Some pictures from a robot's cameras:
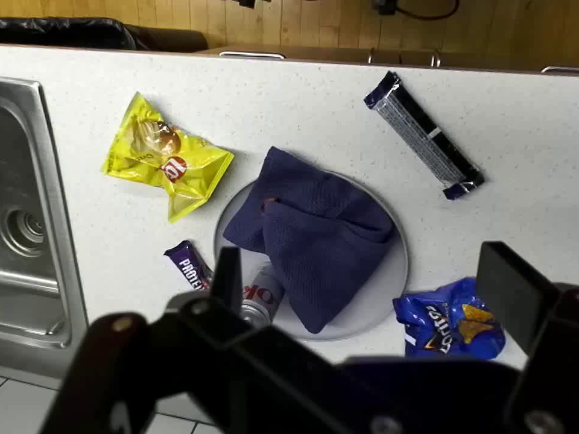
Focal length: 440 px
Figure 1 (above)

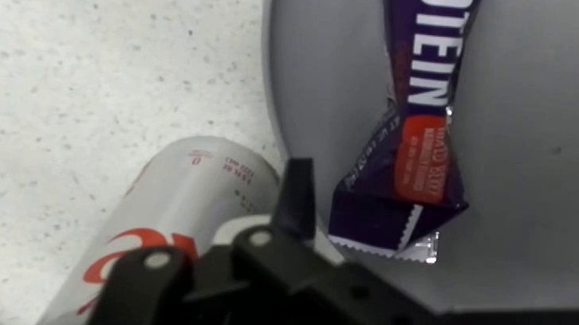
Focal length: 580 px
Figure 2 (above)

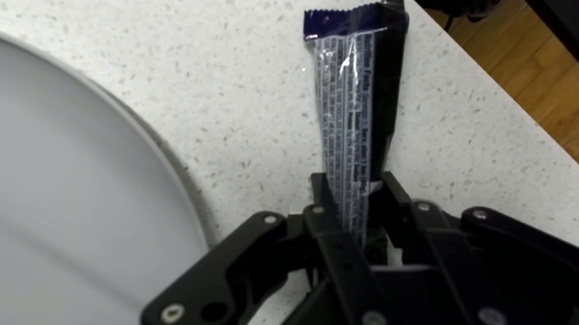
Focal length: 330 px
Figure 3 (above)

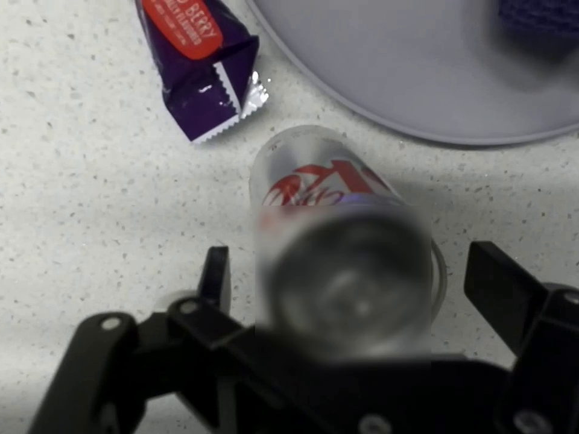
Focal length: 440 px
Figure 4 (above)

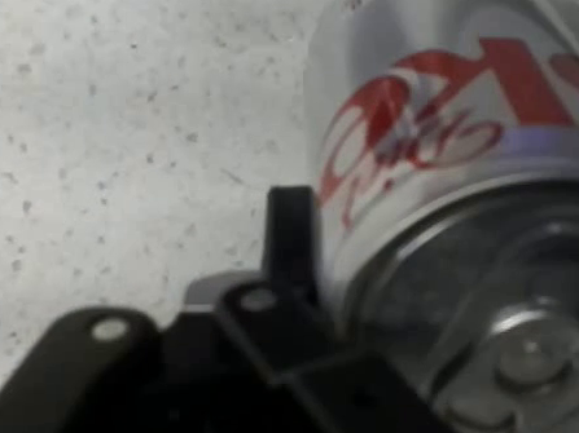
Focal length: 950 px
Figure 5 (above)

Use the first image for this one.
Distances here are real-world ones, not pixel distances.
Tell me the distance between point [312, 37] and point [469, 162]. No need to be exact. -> About 969 millimeters.
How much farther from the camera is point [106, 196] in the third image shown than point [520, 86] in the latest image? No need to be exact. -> 28 millimeters.
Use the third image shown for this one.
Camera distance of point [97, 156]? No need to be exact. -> About 165 millimeters.
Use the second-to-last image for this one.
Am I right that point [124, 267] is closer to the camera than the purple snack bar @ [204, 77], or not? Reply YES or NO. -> NO.
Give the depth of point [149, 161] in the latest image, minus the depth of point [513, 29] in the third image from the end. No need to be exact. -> -698 millimeters.
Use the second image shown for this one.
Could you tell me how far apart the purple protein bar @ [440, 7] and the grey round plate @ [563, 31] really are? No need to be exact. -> About 56 millimeters.
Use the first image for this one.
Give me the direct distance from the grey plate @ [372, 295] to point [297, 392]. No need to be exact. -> About 543 millimeters.
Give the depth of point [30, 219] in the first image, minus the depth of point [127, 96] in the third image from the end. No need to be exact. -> 731 millimeters.
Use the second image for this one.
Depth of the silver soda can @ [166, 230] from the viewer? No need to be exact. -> About 182 millimeters.
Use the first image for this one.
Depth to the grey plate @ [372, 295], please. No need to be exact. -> About 604 millimeters.
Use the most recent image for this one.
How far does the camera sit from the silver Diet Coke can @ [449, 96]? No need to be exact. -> About 143 millimeters.
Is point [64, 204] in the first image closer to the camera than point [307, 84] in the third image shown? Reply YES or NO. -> NO.
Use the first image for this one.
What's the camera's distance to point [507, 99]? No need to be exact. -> About 478 millimeters.
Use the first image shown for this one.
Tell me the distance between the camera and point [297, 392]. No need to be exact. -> About 78 millimeters.
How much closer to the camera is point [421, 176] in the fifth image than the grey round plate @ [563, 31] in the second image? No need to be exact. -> 57 millimeters.
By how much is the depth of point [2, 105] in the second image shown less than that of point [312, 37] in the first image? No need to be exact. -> 1083 millimeters.
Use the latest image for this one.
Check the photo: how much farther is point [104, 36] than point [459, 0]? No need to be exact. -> About 47 millimeters.
